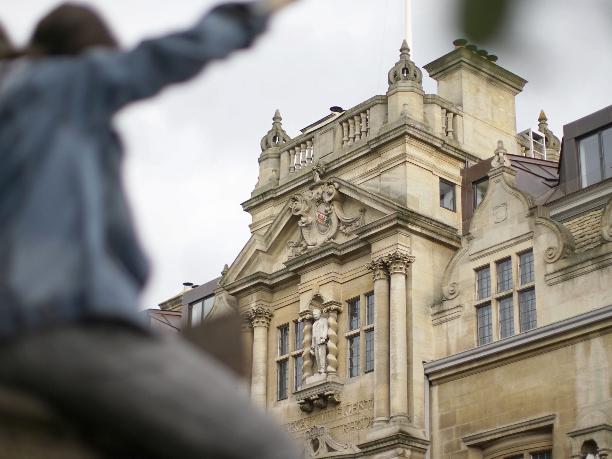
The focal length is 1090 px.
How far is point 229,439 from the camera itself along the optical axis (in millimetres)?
2439

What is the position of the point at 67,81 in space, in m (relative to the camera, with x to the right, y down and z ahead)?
(-0.58, -0.36, 2.63)

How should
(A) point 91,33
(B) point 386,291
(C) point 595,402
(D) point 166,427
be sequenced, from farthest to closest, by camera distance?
(B) point 386,291, (C) point 595,402, (A) point 91,33, (D) point 166,427

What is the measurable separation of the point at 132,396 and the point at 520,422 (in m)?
18.4

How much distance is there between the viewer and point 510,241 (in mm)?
21777

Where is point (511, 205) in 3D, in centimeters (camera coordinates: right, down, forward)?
(420, -49, 2217)

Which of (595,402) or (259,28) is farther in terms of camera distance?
(595,402)

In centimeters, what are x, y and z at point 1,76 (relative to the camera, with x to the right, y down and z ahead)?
(-75, -38, 270)

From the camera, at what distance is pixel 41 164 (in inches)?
100.0

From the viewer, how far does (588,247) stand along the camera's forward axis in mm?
20951

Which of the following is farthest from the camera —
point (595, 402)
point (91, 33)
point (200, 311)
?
point (200, 311)

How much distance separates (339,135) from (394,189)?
3030 mm

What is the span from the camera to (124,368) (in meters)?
2.40

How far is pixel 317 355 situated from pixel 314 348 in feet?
0.65

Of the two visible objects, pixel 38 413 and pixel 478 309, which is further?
pixel 478 309

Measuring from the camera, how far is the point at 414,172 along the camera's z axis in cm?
2410

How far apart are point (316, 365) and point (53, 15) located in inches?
837

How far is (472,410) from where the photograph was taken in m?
21.1

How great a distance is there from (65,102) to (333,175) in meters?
23.0

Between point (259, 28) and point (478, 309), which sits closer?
point (259, 28)

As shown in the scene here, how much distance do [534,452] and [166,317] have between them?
1762 centimetres

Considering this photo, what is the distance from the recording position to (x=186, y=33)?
2.71 m

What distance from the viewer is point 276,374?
83.0 feet
